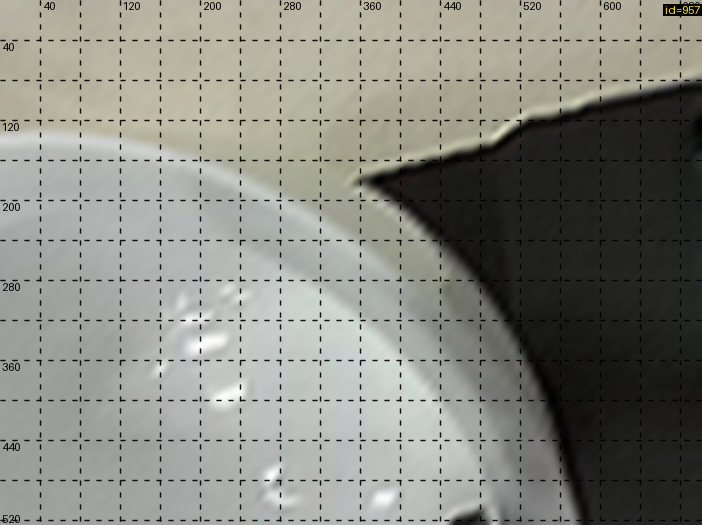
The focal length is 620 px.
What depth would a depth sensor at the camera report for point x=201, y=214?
It's roughly 6.1 inches from the lens.

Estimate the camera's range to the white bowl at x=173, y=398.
7.3 inches.

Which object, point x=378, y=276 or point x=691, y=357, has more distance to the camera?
point x=691, y=357

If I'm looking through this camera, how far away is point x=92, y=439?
7.5 inches, roughly.

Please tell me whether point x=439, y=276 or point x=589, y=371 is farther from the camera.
I think point x=589, y=371.

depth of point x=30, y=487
7.4 inches, roughly.

